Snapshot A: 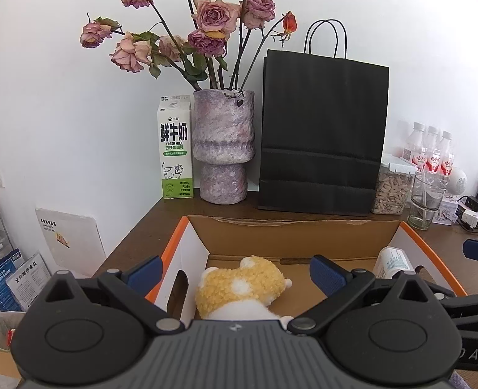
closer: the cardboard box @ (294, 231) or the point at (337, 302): the point at (337, 302)
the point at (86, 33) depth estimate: 28.8 cm
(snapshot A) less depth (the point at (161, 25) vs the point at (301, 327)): the point at (301, 327)
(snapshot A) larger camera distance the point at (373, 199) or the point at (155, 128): the point at (155, 128)
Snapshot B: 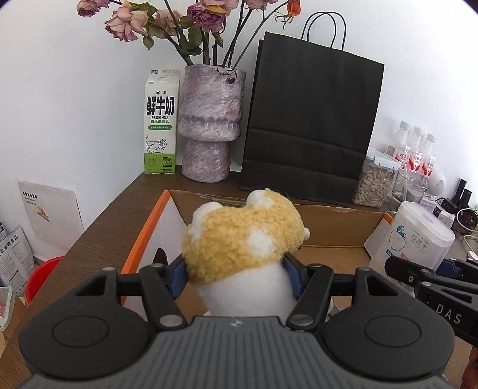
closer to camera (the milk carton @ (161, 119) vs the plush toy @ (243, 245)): the plush toy
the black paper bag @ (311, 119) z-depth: 39.8 cm
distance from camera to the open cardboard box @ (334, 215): 29.5 cm
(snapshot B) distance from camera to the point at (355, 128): 38.7 cm
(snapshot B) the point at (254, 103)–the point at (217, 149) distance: 12.0 cm
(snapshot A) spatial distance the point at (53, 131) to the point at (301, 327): 91.3 cm
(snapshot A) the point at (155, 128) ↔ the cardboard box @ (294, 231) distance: 45.3 cm
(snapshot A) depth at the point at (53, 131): 60.5 cm
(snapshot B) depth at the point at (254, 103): 39.2 cm
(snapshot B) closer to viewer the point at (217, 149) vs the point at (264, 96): the point at (264, 96)
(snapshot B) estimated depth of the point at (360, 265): 29.0 cm
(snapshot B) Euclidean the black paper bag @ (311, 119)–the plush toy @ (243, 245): 36.1 cm
